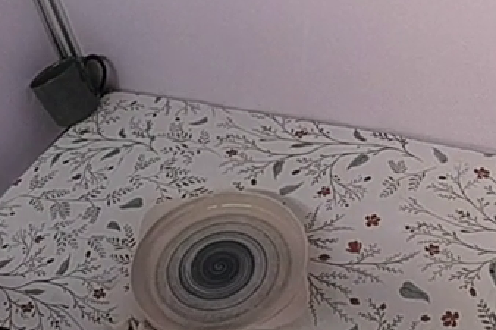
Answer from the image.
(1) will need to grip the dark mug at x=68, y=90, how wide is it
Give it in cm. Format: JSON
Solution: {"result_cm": 12.4}
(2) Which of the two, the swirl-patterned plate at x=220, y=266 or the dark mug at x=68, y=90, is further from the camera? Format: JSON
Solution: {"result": "dark mug"}
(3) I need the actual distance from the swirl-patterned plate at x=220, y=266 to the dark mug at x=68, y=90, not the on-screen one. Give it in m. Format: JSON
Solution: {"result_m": 0.421}
